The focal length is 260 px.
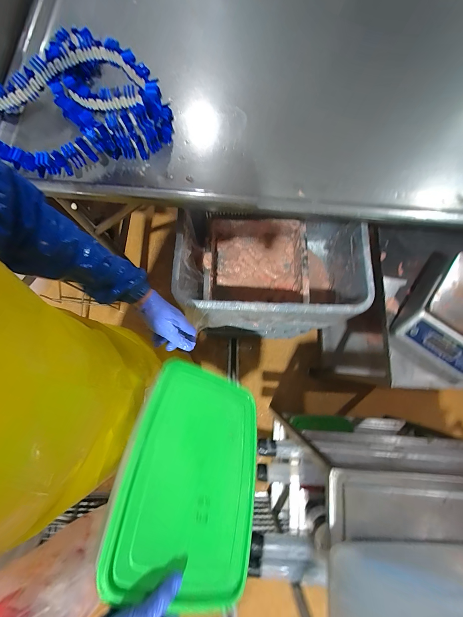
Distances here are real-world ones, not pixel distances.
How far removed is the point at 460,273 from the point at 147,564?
0.920 meters

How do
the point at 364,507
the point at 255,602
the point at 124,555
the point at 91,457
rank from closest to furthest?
the point at 124,555 → the point at 91,457 → the point at 364,507 → the point at 255,602

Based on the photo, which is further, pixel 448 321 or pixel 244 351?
pixel 244 351

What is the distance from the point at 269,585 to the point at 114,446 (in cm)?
130.0

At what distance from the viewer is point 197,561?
15.81 inches

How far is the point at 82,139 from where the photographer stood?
1.911 ft

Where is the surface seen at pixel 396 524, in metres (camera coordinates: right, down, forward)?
(0.322, 0.422, 0.499)

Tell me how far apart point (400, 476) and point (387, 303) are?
17.95 inches

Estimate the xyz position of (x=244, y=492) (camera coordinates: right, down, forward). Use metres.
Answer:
(0.024, 0.353, 0.490)

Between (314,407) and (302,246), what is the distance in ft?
3.020

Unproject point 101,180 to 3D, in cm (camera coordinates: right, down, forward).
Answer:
(-33.5, -32.9, 65.7)

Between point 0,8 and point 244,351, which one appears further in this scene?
point 244,351

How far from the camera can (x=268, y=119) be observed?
847mm

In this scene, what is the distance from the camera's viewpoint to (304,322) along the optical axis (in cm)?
80.5

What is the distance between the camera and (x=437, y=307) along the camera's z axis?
66.0 cm

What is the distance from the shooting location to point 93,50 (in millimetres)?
640

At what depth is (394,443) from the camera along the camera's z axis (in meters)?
0.835

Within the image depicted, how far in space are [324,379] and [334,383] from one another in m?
0.054

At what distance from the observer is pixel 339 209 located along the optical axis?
645 mm

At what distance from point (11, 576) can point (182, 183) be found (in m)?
1.251

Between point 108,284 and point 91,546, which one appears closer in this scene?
point 108,284

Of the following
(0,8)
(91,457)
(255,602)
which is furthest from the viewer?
(255,602)

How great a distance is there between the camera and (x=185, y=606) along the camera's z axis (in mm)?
370
